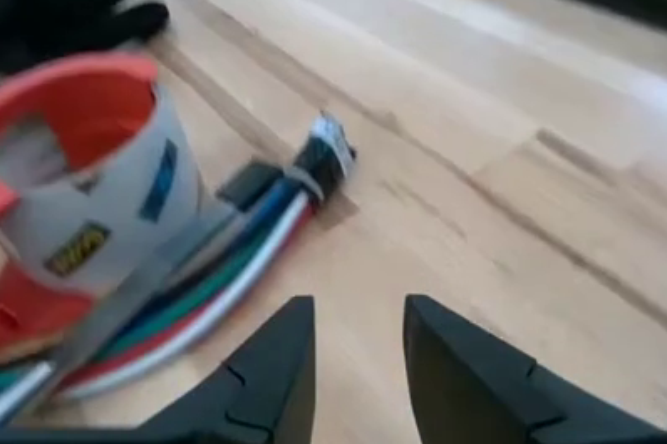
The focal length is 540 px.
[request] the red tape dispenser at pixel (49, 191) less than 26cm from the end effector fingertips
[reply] Yes.
